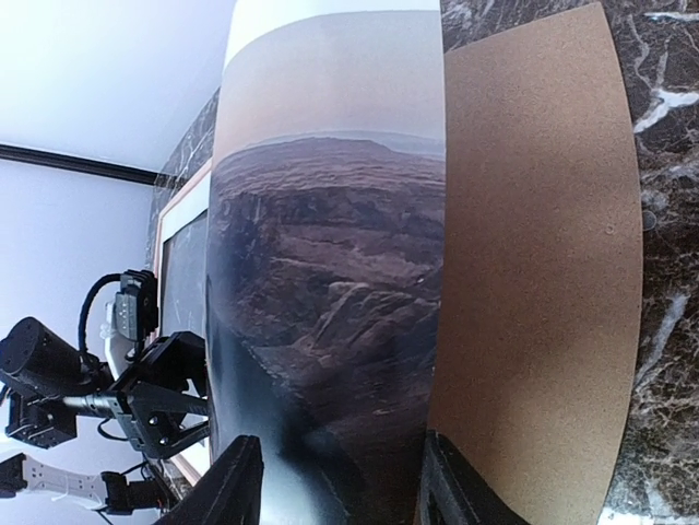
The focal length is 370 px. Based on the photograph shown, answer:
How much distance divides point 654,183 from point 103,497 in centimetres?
83.0

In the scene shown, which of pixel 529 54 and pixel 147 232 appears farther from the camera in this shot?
pixel 147 232

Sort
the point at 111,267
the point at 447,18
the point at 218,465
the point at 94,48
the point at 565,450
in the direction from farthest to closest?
the point at 111,267, the point at 94,48, the point at 447,18, the point at 565,450, the point at 218,465

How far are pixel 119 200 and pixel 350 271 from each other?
99.5cm

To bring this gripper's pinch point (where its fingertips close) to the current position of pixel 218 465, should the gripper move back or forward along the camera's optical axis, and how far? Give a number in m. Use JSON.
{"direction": "back", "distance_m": 0.020}

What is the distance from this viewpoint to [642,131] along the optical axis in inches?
4.43

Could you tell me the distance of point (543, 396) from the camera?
0.135 m

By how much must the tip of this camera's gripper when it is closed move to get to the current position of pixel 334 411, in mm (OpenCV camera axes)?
(-2, -13, 1)

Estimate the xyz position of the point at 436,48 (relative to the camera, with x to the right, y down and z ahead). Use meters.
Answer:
(0.030, -0.067, 0.102)

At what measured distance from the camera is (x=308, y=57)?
0.362ft

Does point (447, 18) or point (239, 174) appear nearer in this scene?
point (239, 174)

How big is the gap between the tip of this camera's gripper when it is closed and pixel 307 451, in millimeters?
9

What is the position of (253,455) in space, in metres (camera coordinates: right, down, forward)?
(-0.022, 0.049, 0.086)

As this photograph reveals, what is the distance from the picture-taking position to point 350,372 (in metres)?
0.095

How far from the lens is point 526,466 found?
133 millimetres

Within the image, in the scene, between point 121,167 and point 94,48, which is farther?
point 121,167

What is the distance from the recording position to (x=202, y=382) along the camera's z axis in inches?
12.65

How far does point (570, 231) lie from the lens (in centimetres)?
13.6

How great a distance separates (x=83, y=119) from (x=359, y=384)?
859mm

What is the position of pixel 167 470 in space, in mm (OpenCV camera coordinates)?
(-323, 390, 579)

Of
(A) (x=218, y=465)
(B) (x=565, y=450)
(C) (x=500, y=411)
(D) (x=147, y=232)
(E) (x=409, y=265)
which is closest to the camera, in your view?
(A) (x=218, y=465)

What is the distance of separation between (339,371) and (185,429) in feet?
0.788

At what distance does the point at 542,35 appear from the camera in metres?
0.149

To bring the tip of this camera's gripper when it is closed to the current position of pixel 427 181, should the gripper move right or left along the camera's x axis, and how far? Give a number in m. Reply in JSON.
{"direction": "right", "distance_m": 0.023}

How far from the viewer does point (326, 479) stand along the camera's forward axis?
9.2cm

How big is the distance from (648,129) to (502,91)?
0.258ft

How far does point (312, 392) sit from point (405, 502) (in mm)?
41
